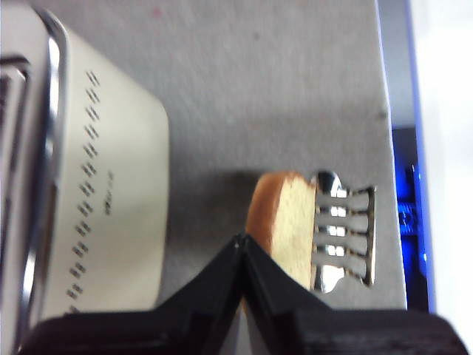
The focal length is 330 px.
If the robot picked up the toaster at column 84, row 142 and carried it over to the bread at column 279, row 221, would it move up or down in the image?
Down
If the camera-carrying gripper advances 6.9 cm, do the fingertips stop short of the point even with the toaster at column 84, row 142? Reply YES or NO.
YES
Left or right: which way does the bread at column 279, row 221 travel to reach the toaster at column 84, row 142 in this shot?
Left
